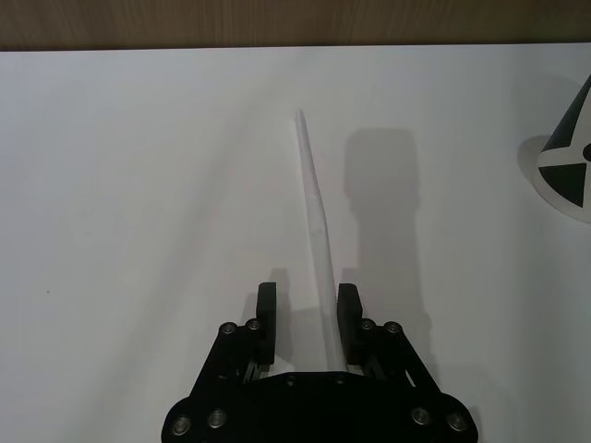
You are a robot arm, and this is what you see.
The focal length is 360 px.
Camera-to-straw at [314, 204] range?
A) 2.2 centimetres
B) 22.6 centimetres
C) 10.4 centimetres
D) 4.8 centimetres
B) 22.6 centimetres
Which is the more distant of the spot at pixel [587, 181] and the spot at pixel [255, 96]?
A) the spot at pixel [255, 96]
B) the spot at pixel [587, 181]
A) the spot at pixel [255, 96]
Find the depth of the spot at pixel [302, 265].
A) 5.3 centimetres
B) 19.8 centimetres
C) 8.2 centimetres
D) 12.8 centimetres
B) 19.8 centimetres
